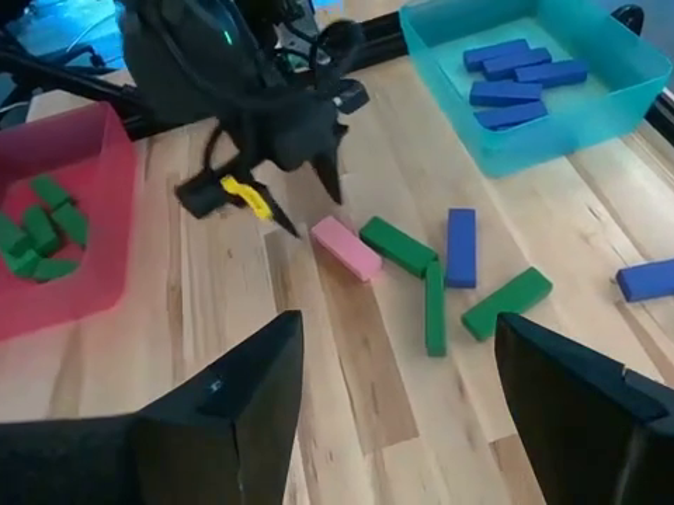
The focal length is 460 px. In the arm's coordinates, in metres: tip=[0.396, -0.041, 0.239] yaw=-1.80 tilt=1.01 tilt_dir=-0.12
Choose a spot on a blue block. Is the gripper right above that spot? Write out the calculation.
Blue block: pixel (669, 278)
Where the gripper would land: (451, 495)
Gap right in the image ~ 0.182 m
Gap up in the image ~ 0.143 m
Image right, in the arm's axes = (cos(yaw), sin(yaw)) = (cos(-1.80), sin(-1.80)) = (-0.227, -0.974)
Image up, in the arm's axes = (-sin(yaw), cos(yaw)) = (0.974, -0.227)
Move = gap right * image right + gap up * image up = 0.182 * (-0.227, -0.974) + 0.143 * (0.974, -0.227) = (0.098, -0.210) m
Goal = tip + move = (0.396, -0.041) + (0.098, -0.210) = (0.494, -0.251) m
Distance to move = sqrt(0.098**2 + (-0.210)**2) = 0.232 m
Lined up (within 0.02 m)? 0.232 >= 0.02, so no
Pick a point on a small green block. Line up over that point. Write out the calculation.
Small green block: pixel (385, 239)
Where the gripper would land: (451, 495)
Gap right in the image ~ -0.038 m
Gap up in the image ~ 0.208 m
Image right, in the arm's axes = (cos(yaw), sin(yaw)) = (cos(-1.80), sin(-1.80)) = (-0.227, -0.974)
Image up, in the arm's axes = (-sin(yaw), cos(yaw)) = (0.974, -0.227)
Move = gap right * image right + gap up * image up = -0.038 * (-0.227, -0.974) + 0.208 * (0.974, -0.227) = (0.211, -0.010) m
Goal = tip + move = (0.396, -0.041) + (0.211, -0.010) = (0.607, -0.051) m
Distance to move = sqrt(0.211**2 + (-0.010)**2) = 0.211 m
Lined up before the move (within 0.02 m)? 0.211 >= 0.02, so no
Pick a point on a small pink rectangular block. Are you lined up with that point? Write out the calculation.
Small pink rectangular block: pixel (332, 236)
Where the gripper would land: (451, 495)
Gap right in the image ~ -0.088 m
Gap up in the image ~ 0.216 m
Image right, in the arm's axes = (cos(yaw), sin(yaw)) = (cos(-1.80), sin(-1.80)) = (-0.227, -0.974)
Image up, in the arm's axes = (-sin(yaw), cos(yaw)) = (0.974, -0.227)
Move = gap right * image right + gap up * image up = -0.088 * (-0.227, -0.974) + 0.216 * (0.974, -0.227) = (0.230, 0.037) m
Goal = tip + move = (0.396, -0.041) + (0.230, 0.037) = (0.626, -0.004) m
Distance to move = sqrt(0.230**2 + 0.037**2) = 0.233 m
Lined up (within 0.02 m)? 0.233 >= 0.02, so no
